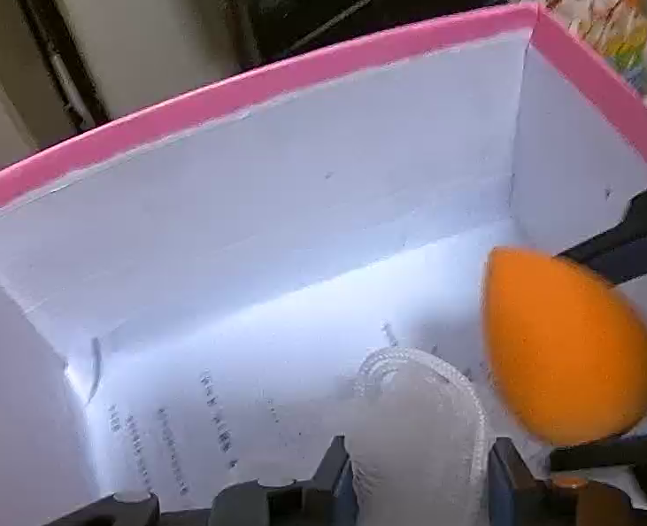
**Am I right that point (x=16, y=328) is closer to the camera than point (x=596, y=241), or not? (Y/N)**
N.

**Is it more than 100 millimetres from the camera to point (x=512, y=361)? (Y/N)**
Y.

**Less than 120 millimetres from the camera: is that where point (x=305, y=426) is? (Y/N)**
N.

